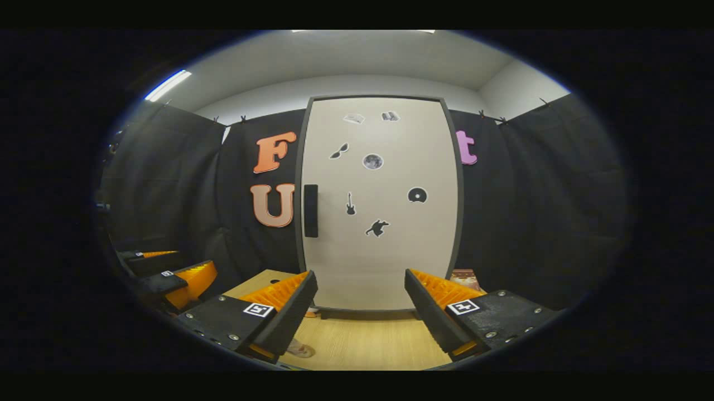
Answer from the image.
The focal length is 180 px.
Q1. Please verify whether the lens is less than 70 cm from the black handle at [310, 210]. Return a boolean.
A1. True

Q2. Depth estimate for the surface at [421, 203], please. A rough figure will do.
A2. 32 cm.

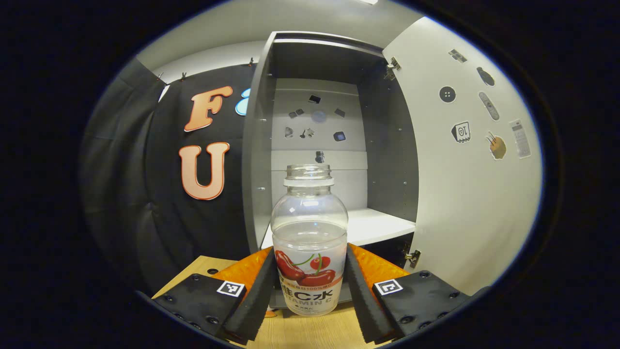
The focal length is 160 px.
Q3. Please verify whether the lens is less than 4 cm from the surface at [316, 236]. Return a boolean.
A3. False

Q4. Depth estimate for the surface at [374, 128], please. A rough figure will do.
A4. 51 cm.

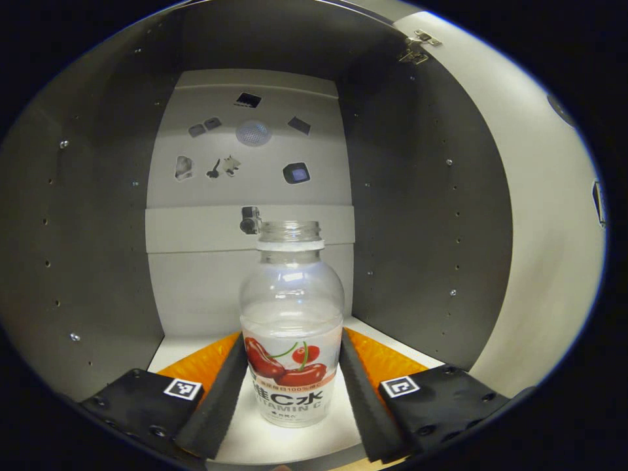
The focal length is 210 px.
Q5. Please verify whether the lens is less than 16 cm from the surface at [175, 373]. Return a boolean.
A5. True

Q6. Depth estimate for the surface at [343, 188], please. A rough figure will do.
A6. 39 cm.

